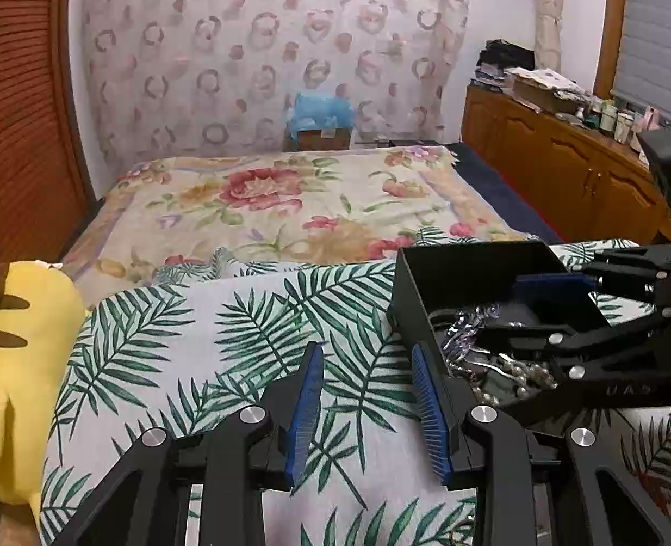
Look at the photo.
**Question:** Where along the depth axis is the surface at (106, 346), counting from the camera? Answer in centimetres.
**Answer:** 22.6 centimetres

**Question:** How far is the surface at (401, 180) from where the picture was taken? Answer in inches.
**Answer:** 43.7 inches

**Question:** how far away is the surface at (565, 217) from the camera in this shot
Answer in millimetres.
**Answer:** 1301 millimetres

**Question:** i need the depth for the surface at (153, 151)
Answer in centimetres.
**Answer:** 172.9 centimetres

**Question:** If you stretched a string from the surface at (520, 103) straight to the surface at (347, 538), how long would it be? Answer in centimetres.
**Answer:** 196.7 centimetres

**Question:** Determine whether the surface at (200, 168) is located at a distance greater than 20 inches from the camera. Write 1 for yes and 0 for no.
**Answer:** 1

